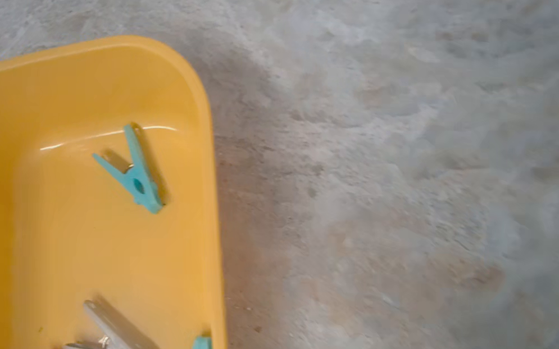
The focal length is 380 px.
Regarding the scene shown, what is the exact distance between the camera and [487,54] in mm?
249

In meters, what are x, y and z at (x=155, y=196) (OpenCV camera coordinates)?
(-0.077, 0.013, 0.224)

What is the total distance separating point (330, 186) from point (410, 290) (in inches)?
2.75

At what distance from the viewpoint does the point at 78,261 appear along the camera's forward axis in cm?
22.5

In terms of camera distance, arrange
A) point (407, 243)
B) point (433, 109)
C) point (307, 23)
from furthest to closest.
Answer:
point (307, 23) > point (433, 109) > point (407, 243)

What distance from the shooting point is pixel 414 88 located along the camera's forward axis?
246 mm

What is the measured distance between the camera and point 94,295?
0.218 m

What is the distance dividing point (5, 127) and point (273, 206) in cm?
17.4

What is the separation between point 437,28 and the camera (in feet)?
0.839

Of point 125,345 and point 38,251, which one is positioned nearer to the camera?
point 125,345

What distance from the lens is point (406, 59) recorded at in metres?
0.252

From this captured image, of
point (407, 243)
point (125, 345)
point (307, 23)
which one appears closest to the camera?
point (125, 345)

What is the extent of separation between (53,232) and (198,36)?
0.519 feet

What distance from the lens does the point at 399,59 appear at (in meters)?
0.252

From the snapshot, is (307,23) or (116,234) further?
(307,23)

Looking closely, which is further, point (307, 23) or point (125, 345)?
point (307, 23)

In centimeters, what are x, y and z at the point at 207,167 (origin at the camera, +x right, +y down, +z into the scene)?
(-3.4, -0.2, 17.1)

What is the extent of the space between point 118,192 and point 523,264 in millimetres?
234

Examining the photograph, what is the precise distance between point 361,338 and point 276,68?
0.162 m

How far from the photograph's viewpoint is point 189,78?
183 millimetres

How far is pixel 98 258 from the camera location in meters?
0.225

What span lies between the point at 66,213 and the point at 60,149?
0.043 m

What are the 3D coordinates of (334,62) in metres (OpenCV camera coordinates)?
(0.032, -0.063, 0.255)
